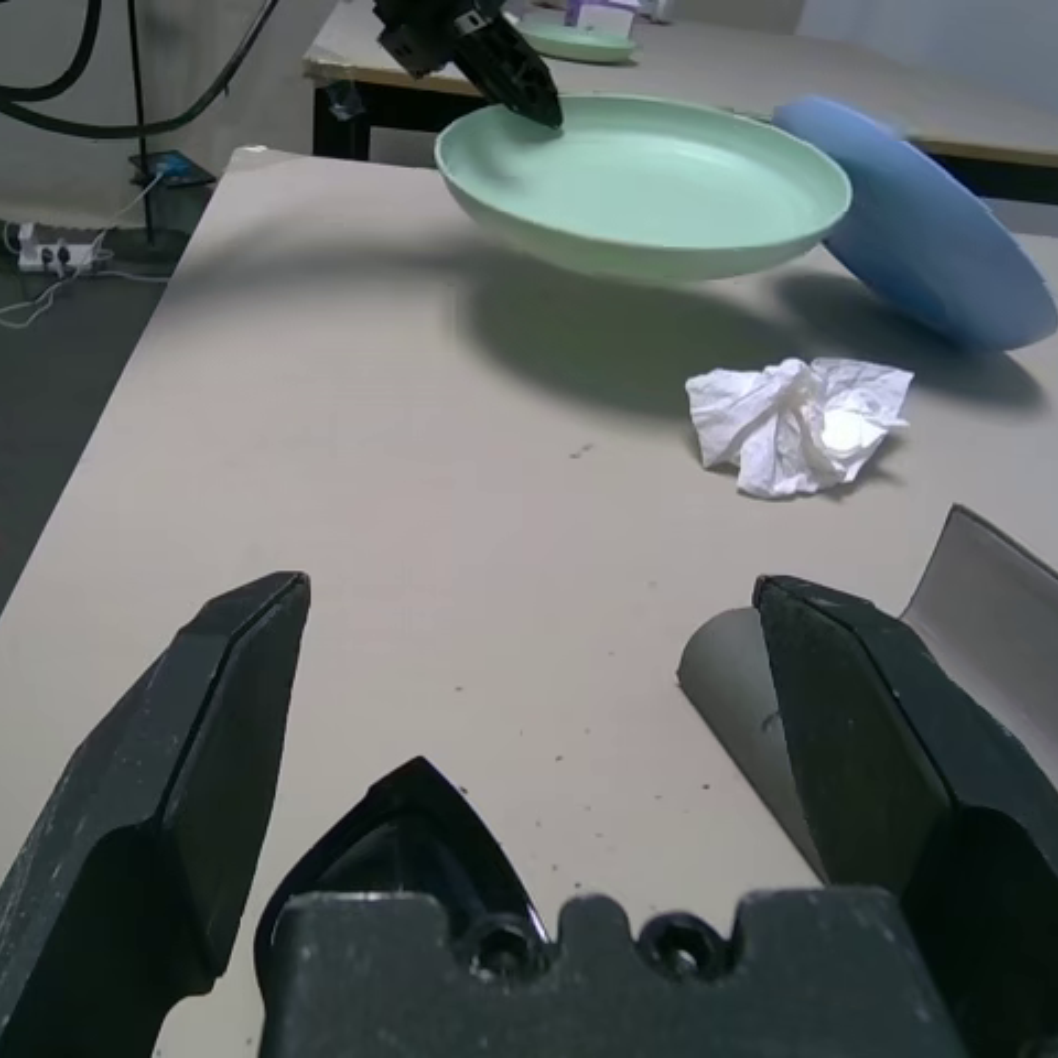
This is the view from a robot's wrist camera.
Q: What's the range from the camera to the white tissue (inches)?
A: That's 13.6 inches.
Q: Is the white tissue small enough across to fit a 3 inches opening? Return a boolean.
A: true
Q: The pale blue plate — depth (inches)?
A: 16.2 inches, roughly.
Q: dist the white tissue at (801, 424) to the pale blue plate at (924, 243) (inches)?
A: Just about 5.7 inches.
